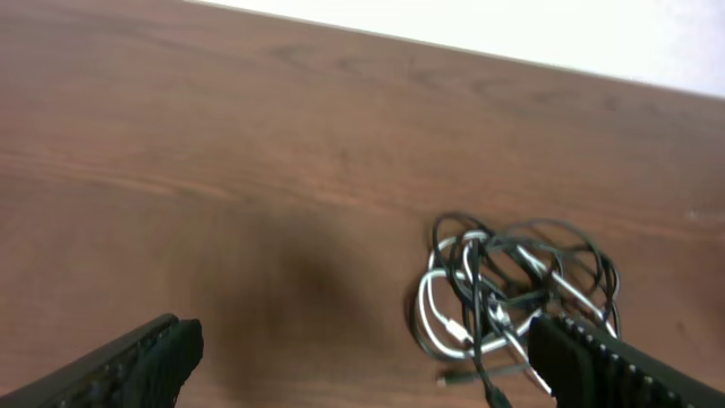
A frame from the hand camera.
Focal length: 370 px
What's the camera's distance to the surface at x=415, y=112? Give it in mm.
Approximately 476mm.
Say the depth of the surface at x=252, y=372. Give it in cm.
Approximately 26cm.
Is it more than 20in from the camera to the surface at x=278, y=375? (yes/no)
No.
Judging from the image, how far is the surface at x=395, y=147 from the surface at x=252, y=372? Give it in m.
Approximately 0.28m.
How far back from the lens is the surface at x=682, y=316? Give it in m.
Approximately 0.37m.
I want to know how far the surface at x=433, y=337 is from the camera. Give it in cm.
Approximately 30cm.
